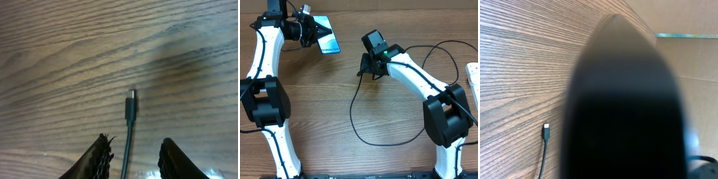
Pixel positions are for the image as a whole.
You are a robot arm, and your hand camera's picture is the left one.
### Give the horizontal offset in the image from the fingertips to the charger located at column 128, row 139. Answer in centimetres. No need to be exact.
left: 1 cm

